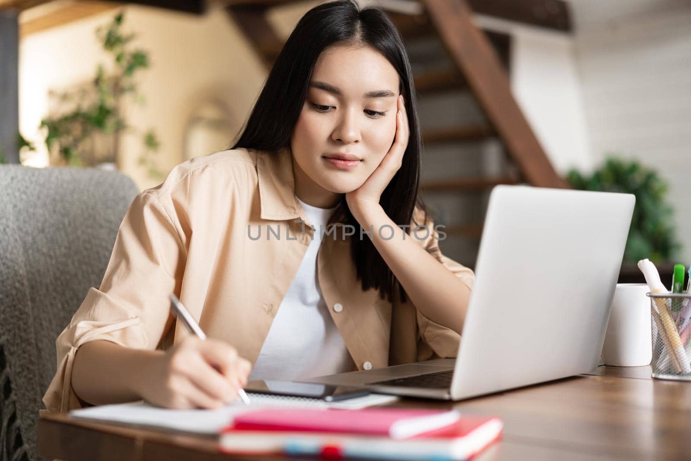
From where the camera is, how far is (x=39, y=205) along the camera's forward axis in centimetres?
150

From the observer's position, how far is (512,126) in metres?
3.98

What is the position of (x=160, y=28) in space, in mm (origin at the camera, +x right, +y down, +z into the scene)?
(-1391, -1519, 5727)

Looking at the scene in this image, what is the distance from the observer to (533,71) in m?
5.49

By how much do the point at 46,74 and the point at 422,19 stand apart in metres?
4.07

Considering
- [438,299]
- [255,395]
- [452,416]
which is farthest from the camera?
[438,299]

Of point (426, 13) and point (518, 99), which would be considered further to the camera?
point (518, 99)

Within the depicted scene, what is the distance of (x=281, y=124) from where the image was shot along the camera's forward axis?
1.36 meters

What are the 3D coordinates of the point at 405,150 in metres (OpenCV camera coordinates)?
(0.12, -0.16, 1.50)

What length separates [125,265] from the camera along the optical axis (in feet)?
3.74

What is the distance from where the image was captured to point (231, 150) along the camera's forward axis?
1411mm

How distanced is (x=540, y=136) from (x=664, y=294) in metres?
4.66

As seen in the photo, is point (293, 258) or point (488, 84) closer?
point (293, 258)

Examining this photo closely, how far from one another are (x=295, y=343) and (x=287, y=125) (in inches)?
15.7

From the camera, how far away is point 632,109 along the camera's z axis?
5.50 m

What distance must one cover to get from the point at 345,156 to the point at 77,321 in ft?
1.69

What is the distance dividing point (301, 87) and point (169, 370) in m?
0.66

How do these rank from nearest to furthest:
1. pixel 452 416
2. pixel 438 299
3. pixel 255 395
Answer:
pixel 452 416 < pixel 255 395 < pixel 438 299

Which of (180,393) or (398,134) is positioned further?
(398,134)

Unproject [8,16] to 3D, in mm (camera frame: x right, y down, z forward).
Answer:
(-1646, -1046, 3721)

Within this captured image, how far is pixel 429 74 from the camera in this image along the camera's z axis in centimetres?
433

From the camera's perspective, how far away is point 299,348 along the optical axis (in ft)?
4.64

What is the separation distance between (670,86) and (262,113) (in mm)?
4608
